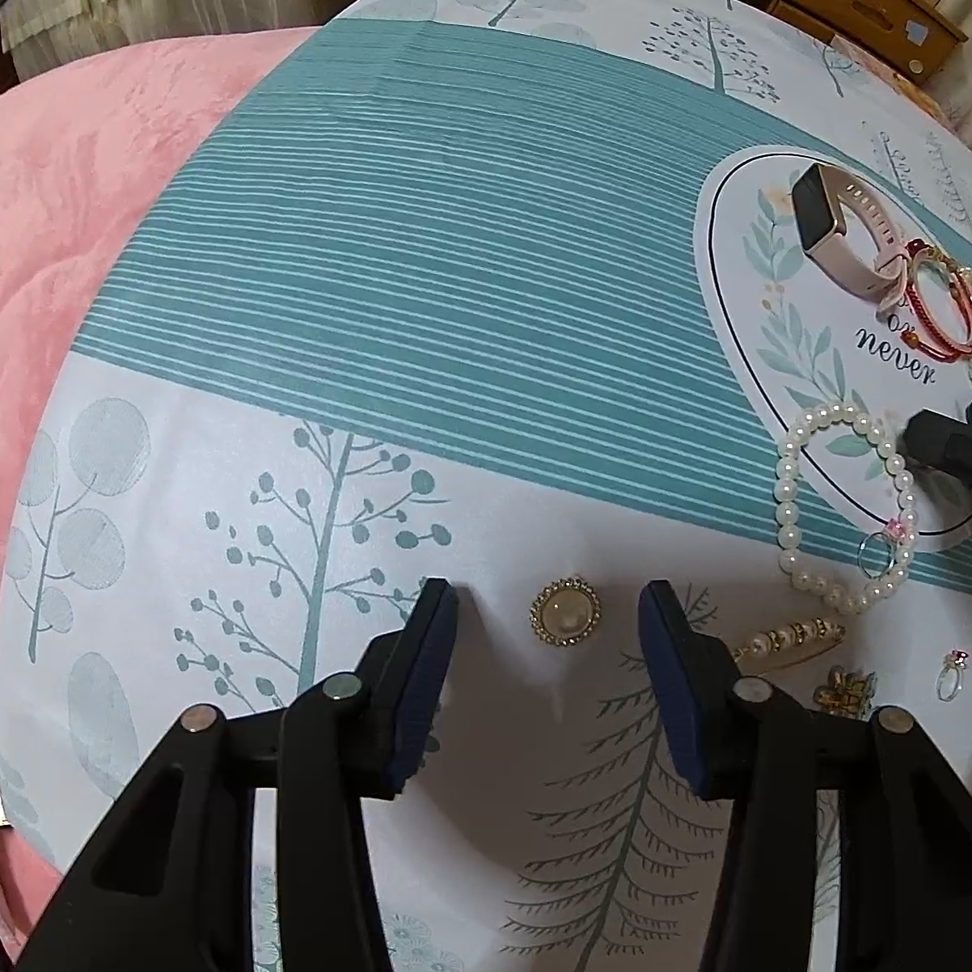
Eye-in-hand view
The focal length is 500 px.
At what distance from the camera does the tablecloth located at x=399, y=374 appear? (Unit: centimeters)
13.7cm
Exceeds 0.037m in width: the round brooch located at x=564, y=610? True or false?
false
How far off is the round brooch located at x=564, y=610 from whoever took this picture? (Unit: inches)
5.1in
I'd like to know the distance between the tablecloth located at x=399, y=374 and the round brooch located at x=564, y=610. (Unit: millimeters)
81mm
